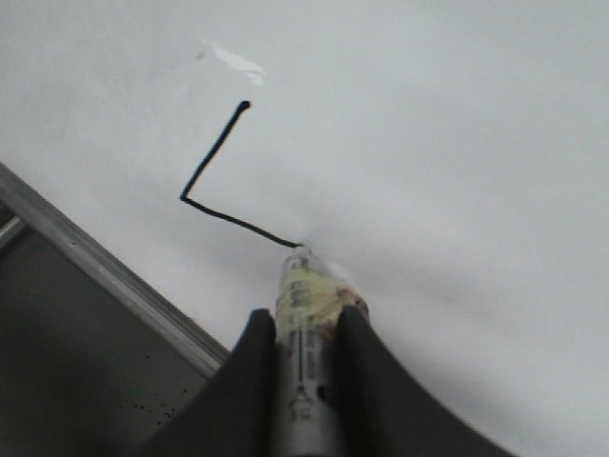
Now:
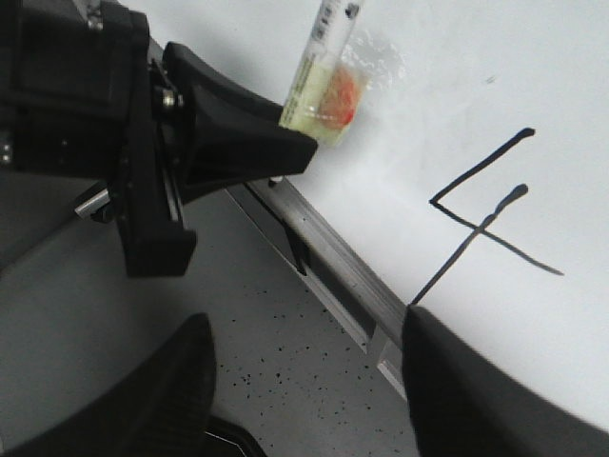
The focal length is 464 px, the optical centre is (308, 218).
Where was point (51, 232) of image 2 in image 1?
out of view
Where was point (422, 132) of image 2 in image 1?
[157, 124]
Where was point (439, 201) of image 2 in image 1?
[188, 195]
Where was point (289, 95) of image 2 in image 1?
moved
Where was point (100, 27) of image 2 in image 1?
moved
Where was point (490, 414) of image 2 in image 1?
on the gripper
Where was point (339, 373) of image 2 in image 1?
hidden
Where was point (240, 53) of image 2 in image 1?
out of view
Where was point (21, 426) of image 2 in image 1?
out of view
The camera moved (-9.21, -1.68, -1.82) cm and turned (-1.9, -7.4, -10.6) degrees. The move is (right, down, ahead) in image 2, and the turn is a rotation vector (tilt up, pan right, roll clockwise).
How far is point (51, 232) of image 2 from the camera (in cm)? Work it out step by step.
Same point in image 1: out of view, so can't triangulate
Depth by eye ≈ 126.9 cm
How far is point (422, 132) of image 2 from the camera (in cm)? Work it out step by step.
Same point in image 1: (157, 124)
Lens distortion: small
Without the rotation = (157, 124) rotated by (1.9, 7.4, 10.6) degrees = (240, 91)
Shift in x = 240 − 422 = -182 px
Pixels from centre = 240 − 308 = -68 px
Depth = (focal length × move right − pixels from centre × move ahead) ÷ shift = (464 × (-9.21) − (-68) × (-1.82)) ÷ (-182) = (-4273.44 − 123.76) ÷ (-182) = -4397.2 ÷ (-182) = 24.2 cm
